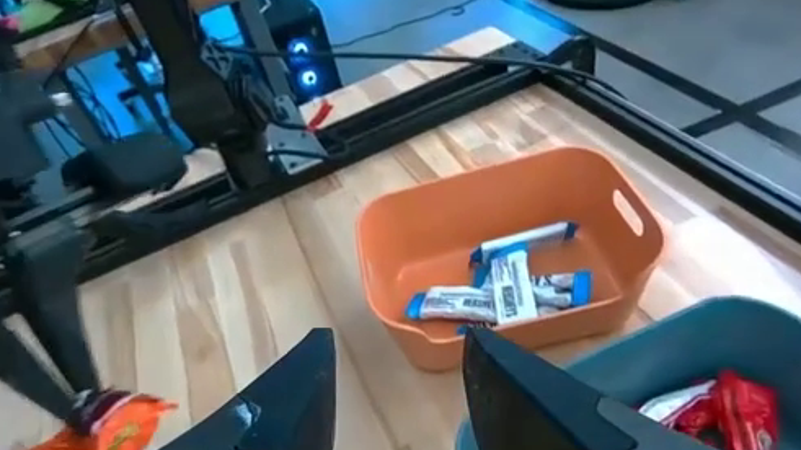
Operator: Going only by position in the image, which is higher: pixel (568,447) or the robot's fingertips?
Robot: the robot's fingertips
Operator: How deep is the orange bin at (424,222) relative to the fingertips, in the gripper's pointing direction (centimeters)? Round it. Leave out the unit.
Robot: 35
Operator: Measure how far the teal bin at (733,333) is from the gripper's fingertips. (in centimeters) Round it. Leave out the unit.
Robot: 29
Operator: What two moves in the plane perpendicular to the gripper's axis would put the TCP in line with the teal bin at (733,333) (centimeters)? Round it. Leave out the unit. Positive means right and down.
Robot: [21, 9]
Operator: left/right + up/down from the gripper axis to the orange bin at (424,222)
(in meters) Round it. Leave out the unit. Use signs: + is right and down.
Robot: [0.04, 0.07]
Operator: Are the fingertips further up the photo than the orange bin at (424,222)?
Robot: no
